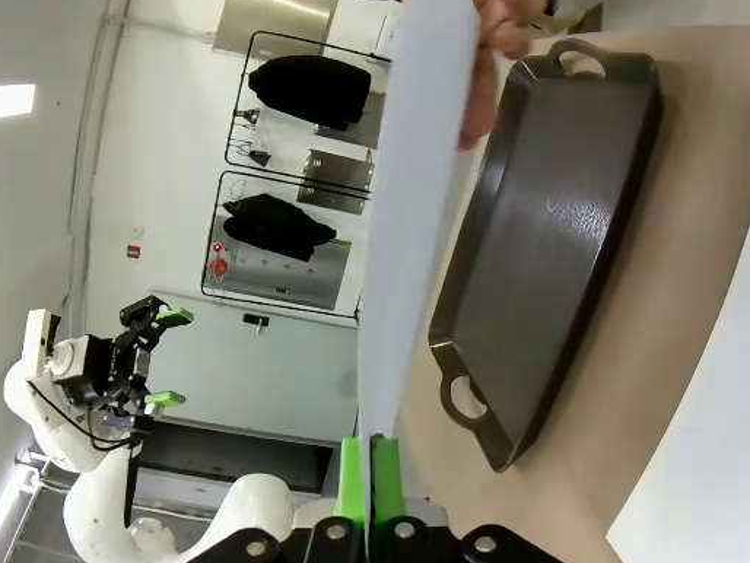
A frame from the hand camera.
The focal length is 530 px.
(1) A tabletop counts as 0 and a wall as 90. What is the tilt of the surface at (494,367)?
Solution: Approximately 1 degree
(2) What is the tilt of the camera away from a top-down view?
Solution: Approximately 76 degrees
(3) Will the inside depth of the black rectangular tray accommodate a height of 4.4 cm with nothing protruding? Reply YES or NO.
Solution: NO
